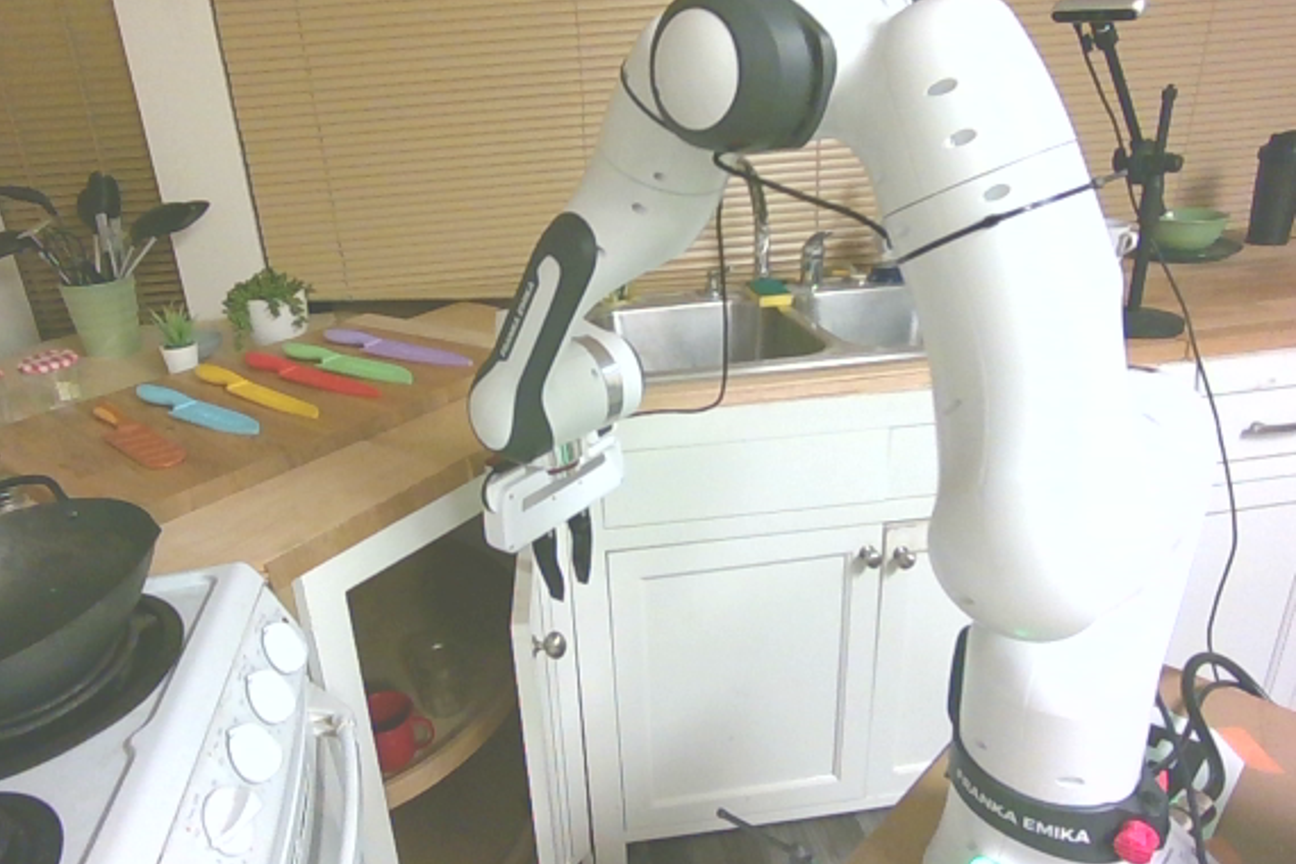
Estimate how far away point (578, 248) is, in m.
0.711
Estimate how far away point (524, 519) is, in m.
0.965
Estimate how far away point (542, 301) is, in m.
0.749
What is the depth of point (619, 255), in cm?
71.5
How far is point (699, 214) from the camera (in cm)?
71.0
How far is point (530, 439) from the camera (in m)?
0.813
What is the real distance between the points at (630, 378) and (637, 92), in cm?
29.6
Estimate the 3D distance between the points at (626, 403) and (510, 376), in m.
0.138
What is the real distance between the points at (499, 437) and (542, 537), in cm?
21.6
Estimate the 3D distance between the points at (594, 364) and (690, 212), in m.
0.202
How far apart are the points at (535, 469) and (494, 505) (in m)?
0.062
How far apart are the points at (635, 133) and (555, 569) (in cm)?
53.0
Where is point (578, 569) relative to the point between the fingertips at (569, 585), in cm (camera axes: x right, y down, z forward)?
1.1, -1.9, 0.1
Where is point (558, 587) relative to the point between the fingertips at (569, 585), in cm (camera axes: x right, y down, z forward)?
-1.3, -0.2, -2.3
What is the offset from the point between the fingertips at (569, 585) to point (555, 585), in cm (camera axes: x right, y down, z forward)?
-1.6, -0.4, -2.3
